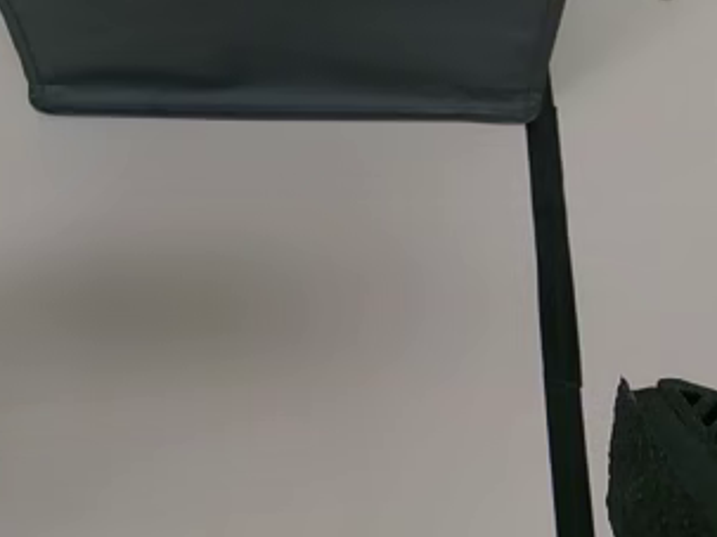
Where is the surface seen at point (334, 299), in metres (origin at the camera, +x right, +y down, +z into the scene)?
(-0.012, 0.017, 0.488)

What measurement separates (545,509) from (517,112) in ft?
0.757

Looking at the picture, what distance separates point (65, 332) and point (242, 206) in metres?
0.116

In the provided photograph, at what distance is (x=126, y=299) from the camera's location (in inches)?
19.16

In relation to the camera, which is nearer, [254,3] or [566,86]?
[254,3]

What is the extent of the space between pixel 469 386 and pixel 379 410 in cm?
4.7

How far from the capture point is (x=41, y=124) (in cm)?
54.3

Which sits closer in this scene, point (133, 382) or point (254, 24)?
point (133, 382)

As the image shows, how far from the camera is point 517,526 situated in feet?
1.405

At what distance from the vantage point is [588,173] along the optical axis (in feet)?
1.734

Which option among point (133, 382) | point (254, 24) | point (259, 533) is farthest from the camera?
point (254, 24)

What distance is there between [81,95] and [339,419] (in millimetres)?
241

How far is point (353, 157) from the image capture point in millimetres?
533

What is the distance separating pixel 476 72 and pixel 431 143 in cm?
4.6

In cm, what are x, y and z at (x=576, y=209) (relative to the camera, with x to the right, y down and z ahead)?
(12.0, -3.2, 51.7)

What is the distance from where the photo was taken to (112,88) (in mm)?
536

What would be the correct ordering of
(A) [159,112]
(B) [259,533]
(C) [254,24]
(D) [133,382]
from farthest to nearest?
(A) [159,112] → (C) [254,24] → (D) [133,382] → (B) [259,533]

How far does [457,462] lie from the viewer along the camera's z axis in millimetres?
444

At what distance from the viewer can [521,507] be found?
43.3 centimetres

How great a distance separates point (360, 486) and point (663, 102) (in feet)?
0.962

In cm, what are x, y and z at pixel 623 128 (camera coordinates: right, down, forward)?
(15.3, -8.0, 54.5)

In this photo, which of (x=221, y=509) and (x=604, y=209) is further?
(x=604, y=209)

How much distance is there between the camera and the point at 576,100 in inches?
21.84
